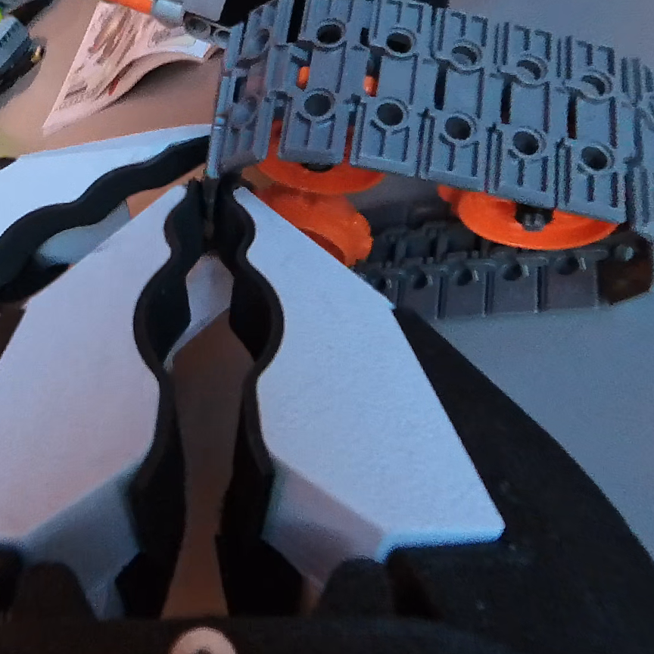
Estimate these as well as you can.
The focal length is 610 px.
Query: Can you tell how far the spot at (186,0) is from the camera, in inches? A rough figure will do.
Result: It's about 5 inches away.
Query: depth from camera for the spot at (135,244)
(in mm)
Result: Looks like 104 millimetres.
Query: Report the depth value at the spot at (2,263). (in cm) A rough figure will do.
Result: Its depth is about 16 centimetres.
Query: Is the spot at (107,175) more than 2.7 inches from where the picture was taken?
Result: yes
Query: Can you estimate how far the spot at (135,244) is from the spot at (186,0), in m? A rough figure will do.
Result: Looks like 0.06 metres.
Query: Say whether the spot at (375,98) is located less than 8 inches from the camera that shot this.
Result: yes
